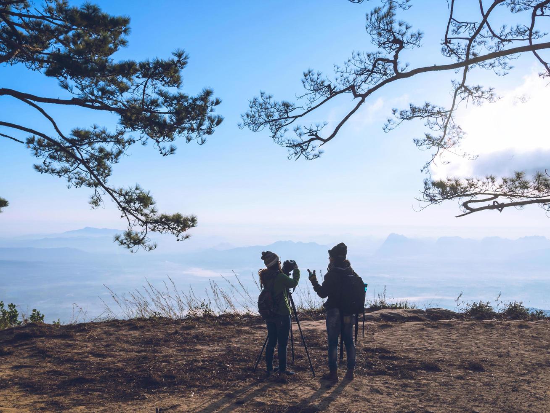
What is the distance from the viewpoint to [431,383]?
223 inches

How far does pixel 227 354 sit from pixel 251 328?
2142 mm

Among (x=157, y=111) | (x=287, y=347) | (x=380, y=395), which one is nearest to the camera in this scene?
(x=380, y=395)

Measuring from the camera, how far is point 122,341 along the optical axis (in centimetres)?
803

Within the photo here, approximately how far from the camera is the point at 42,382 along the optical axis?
18.6 feet

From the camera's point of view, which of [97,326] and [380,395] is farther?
[97,326]

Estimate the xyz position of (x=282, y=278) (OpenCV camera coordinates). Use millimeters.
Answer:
(107, 1018, 5696)

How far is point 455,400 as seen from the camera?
197 inches

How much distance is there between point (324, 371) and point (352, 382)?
686 millimetres

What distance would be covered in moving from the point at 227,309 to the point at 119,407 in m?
6.33

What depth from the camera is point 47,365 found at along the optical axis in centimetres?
647

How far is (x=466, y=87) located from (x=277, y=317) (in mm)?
9896

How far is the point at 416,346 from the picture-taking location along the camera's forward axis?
7.69 m

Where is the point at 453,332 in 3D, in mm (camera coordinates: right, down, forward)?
(3993, 2818, 8809)

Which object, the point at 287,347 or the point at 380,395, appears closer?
the point at 380,395

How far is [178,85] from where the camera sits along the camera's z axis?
11158mm

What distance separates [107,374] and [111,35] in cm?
819

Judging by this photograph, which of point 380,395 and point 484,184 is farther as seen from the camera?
point 484,184

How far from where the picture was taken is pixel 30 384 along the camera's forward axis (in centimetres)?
560

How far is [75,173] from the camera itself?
1300cm

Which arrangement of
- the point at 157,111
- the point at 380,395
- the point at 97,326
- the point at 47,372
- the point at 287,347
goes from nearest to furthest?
the point at 380,395 < the point at 47,372 < the point at 287,347 < the point at 97,326 < the point at 157,111

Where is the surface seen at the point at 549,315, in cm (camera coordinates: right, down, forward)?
(815, 322, 1157)

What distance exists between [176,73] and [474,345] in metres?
9.61
